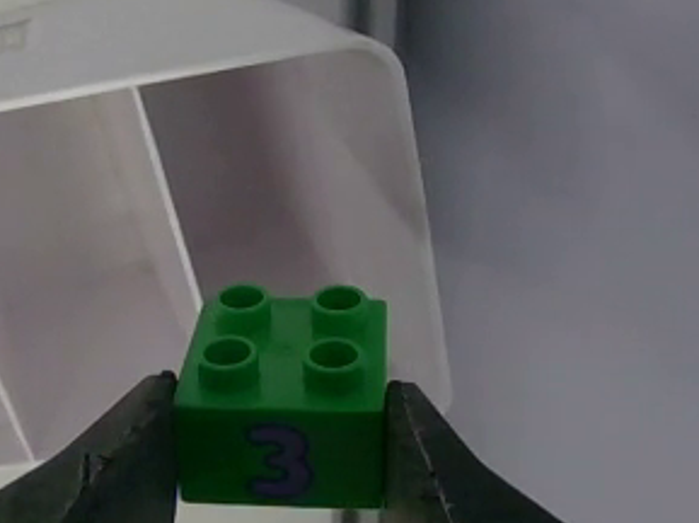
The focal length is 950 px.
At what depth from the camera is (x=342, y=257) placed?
27.2 centimetres

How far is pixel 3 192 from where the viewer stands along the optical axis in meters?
0.295

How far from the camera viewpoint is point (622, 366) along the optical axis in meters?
0.279

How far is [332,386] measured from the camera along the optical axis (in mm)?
133

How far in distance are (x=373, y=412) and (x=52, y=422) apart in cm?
14.5

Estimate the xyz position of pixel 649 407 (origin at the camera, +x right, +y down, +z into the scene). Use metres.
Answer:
(0.084, 0.041, 0.270)

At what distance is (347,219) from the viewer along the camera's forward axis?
9.99 inches

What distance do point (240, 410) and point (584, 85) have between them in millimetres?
180

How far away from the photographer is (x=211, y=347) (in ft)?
0.458

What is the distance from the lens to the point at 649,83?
249mm

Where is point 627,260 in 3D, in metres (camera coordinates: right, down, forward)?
(0.078, 0.000, 0.269)

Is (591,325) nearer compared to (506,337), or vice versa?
(591,325)

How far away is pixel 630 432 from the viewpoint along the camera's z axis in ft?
0.918

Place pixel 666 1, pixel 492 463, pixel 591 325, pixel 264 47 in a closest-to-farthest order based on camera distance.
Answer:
pixel 264 47 → pixel 666 1 → pixel 591 325 → pixel 492 463

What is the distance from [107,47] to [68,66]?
13 mm

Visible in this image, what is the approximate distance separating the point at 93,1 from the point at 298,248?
97mm

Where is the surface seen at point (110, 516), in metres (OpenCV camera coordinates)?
(-0.025, 0.026, 0.096)

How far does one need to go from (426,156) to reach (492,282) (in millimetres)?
59

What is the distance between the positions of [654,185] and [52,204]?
18.3 centimetres

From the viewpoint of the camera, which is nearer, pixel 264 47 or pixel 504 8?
pixel 264 47

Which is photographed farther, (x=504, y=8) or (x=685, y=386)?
(x=504, y=8)

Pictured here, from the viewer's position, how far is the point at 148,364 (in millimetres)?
265

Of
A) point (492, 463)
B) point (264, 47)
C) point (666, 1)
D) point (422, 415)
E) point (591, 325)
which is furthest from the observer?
point (492, 463)
